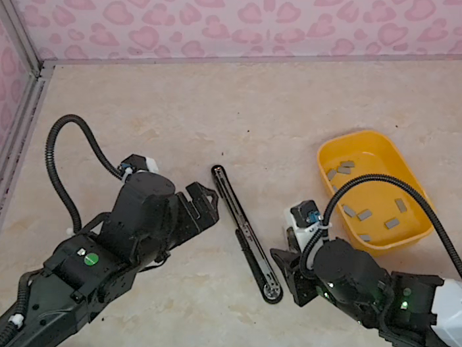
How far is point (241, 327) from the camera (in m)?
0.83
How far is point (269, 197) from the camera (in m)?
1.00
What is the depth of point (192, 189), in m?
0.71
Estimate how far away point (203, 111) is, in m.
1.14
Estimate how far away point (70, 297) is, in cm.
51.2
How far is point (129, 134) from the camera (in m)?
1.10
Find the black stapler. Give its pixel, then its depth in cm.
(268, 285), 85.3 cm
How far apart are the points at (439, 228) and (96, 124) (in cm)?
78.0
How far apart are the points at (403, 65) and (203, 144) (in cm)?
54.4
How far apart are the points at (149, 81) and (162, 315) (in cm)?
56.1
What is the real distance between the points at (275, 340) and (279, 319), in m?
0.04
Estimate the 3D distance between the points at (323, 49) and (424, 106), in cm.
28.4
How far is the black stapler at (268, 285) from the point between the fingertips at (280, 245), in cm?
9.4
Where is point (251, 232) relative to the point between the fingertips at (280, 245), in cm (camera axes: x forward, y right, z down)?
12.0, -4.6, 0.9
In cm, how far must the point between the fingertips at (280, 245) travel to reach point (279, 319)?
14.1
